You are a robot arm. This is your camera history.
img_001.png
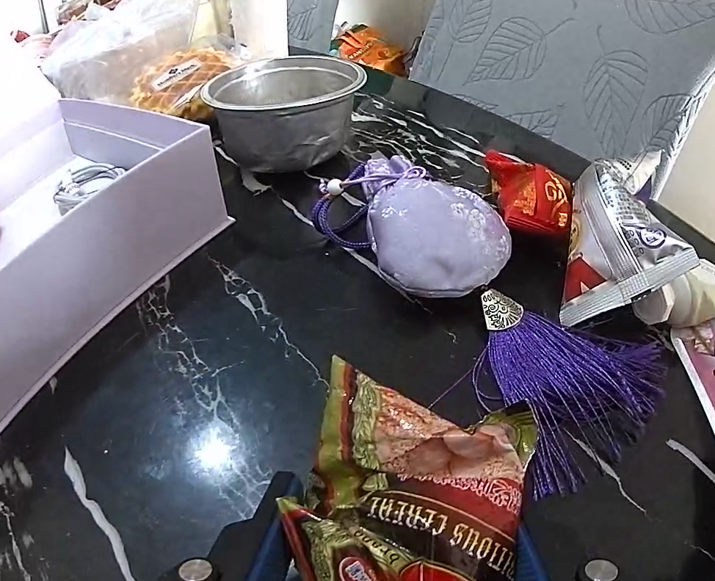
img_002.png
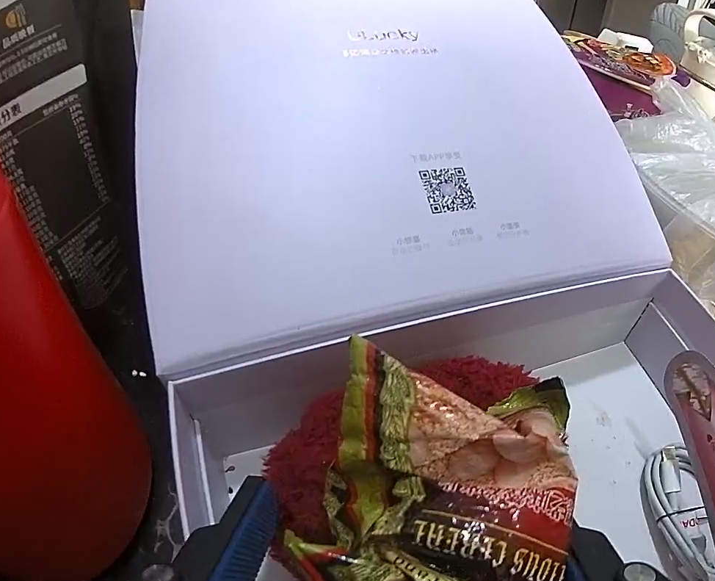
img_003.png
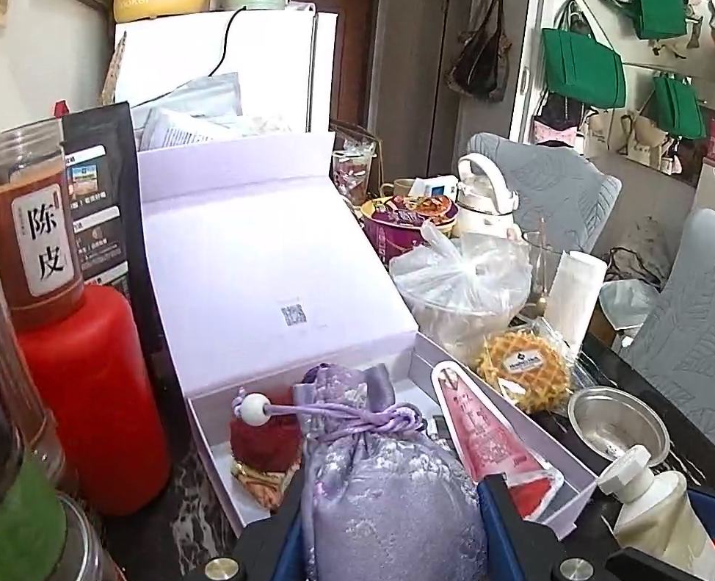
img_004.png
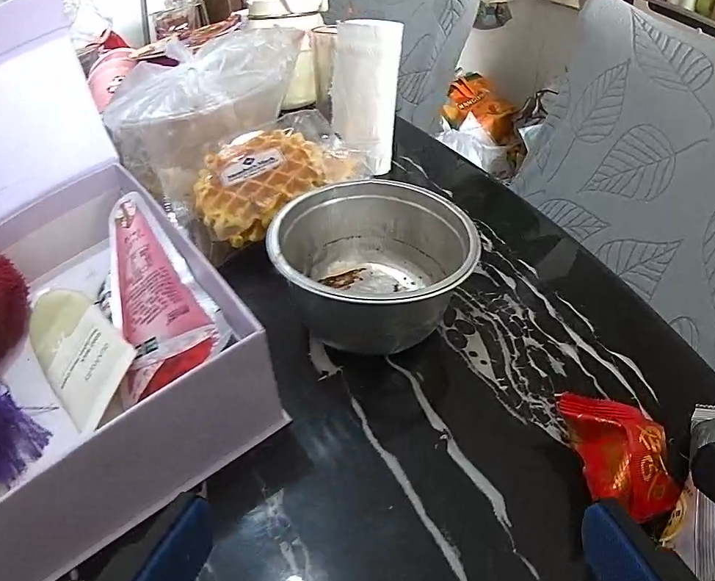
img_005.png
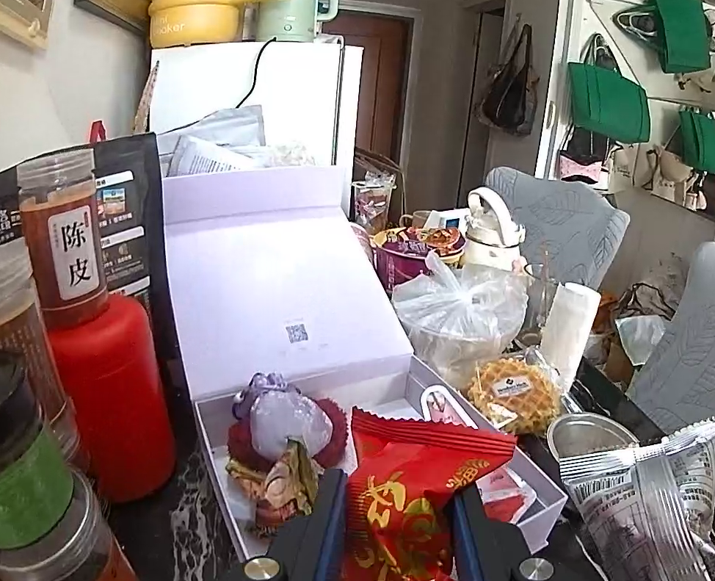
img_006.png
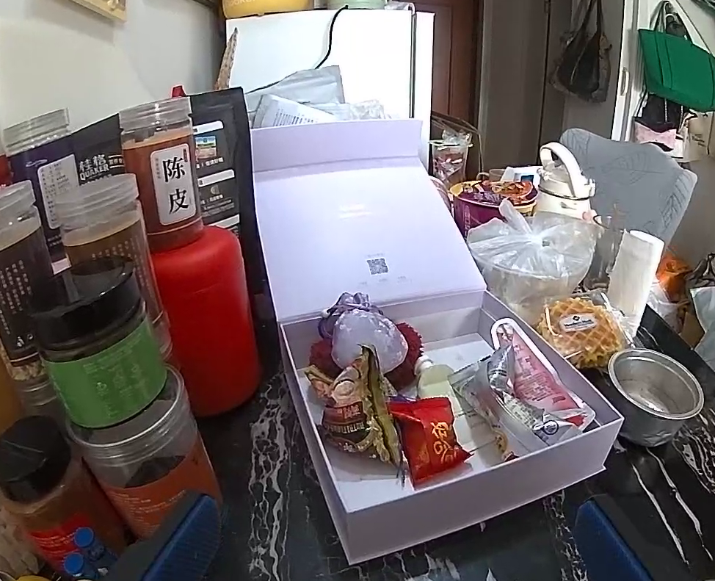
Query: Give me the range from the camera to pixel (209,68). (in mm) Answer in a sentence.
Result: Relative to the camera, pixel (209,68) sits at a depth of 1078mm.
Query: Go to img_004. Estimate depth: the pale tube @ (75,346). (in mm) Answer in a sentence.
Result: In camera coordinates, the pale tube @ (75,346) has a depth of 197mm.
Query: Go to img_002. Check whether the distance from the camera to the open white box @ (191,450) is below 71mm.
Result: Nope
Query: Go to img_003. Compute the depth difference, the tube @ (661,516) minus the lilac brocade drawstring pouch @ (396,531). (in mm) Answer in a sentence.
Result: The difference in camera distance, the tube @ (661,516) minus the lilac brocade drawstring pouch @ (396,531), is 26mm.
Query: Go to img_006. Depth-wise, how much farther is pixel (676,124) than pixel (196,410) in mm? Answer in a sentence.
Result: The depth of pixel (676,124) minus the depth of pixel (196,410) comes out to 1208mm.
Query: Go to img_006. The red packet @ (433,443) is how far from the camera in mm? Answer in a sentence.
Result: Seen from the camera, the red packet @ (433,443) lies at a depth of 310mm.
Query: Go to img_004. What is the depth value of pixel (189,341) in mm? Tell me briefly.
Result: Pixel (189,341) sits 192mm from the camera.
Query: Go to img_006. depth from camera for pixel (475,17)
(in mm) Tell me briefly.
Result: The distance from the camera to pixel (475,17) is 3378mm.
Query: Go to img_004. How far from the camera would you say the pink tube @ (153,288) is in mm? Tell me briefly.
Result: The camera is separated from the pink tube @ (153,288) by 208mm.
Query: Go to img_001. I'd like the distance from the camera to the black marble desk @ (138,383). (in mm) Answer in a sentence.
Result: In camera coordinates, the black marble desk @ (138,383) has a depth of 164mm.
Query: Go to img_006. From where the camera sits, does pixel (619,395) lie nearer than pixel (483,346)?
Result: Yep
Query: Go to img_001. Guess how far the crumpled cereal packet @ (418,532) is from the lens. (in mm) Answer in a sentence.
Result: The camera sees the crumpled cereal packet @ (418,532) at a depth of 85mm.
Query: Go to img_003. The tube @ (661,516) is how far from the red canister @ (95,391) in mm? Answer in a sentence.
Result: The Euclidean distance from the red canister @ (95,391) to the tube @ (661,516) measures 288mm.
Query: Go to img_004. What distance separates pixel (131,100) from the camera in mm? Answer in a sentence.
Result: The distance between the camera and pixel (131,100) comes out to 286mm.
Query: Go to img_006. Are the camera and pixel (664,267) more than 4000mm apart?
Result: Nope
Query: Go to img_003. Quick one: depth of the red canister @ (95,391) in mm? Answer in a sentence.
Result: The image puts the red canister @ (95,391) at a depth of 236mm.
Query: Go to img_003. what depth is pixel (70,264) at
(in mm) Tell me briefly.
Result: From the lens, pixel (70,264) is about 235mm away.
